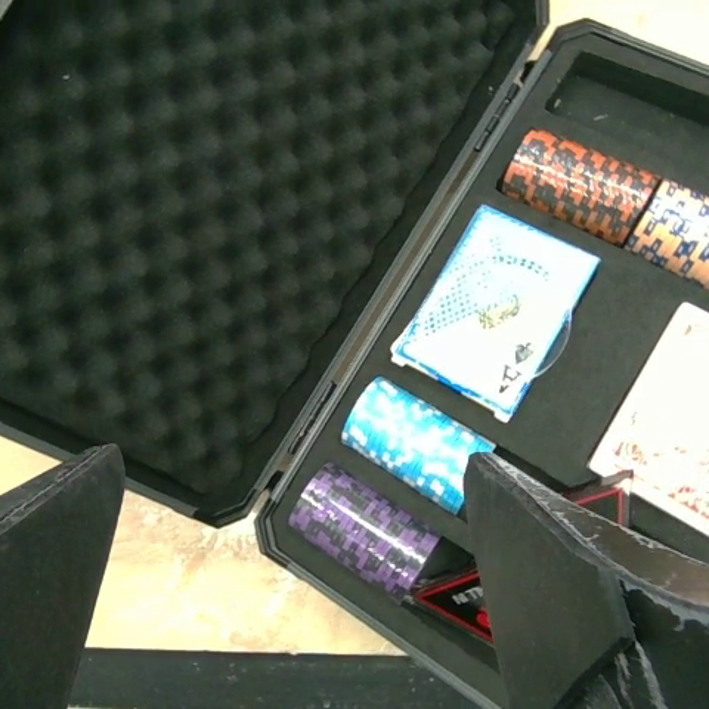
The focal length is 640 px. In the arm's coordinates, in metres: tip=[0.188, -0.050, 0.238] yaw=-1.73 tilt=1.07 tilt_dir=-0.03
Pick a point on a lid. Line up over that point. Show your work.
Lid: pixel (96, 273)
Going straight down, the gripper lands at: (388, 481)
Gap right in the picture ≈ -0.119 m
Gap up in the picture ≈ 0.089 m
Picture right, in the arm's axes = (cos(yaw), sin(yaw)) = (cos(-1.73), sin(-1.73)) = (-0.159, -0.987)
Picture up, in the arm's axes = (-sin(yaw), cos(yaw)) = (0.987, -0.159)
Move = gap right · picture right + gap up · picture up = -0.119 · (-0.159, -0.987) + 0.089 · (0.987, -0.159) = (0.107, 0.103) m
Goal = tip + move = (0.188, -0.050) + (0.107, 0.103) = (0.295, 0.053) m
Distance to move = √(0.107² + 0.103²) = 0.149 m
Lined up before moving (within 0.02 m)? 0.149 ≥ 0.02, so no
